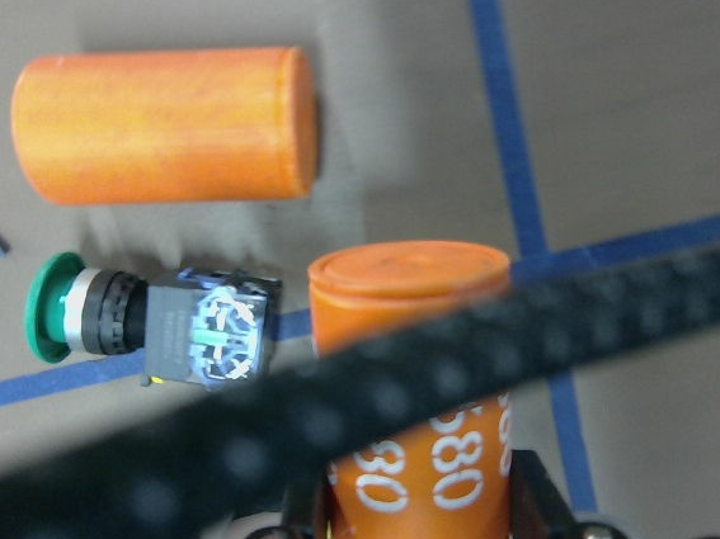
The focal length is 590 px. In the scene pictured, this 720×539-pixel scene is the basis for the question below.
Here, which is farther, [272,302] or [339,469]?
[272,302]

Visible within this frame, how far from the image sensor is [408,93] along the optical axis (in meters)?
0.200

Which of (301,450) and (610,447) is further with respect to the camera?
(610,447)

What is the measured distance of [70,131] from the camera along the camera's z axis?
0.544 ft

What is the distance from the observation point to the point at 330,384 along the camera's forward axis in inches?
4.46

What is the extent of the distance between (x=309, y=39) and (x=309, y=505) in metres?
0.147

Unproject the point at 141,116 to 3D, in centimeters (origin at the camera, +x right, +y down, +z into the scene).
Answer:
(-6.0, -4.2, 16.4)

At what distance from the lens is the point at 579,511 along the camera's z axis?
22.9 cm

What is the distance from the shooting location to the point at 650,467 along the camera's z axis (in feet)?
0.732

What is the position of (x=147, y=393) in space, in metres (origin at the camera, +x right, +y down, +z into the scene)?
(-0.083, 0.049, 0.231)

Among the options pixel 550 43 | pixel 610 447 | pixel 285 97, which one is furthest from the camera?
pixel 610 447

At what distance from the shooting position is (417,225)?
20.9cm

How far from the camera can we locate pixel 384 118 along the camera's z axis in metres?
0.202

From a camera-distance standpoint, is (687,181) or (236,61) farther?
(687,181)

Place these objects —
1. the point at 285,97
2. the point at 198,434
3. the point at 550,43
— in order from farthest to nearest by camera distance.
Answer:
the point at 550,43 > the point at 285,97 > the point at 198,434

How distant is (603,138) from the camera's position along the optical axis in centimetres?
19.8

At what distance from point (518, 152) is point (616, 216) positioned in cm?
4.1

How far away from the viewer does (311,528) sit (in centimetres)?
12.1

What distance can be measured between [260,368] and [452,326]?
0.322 ft

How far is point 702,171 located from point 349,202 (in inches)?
4.77

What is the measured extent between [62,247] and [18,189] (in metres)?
0.026

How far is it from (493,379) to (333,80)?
0.123 m

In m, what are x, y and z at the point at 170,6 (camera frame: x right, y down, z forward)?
(-0.064, -0.088, 0.199)
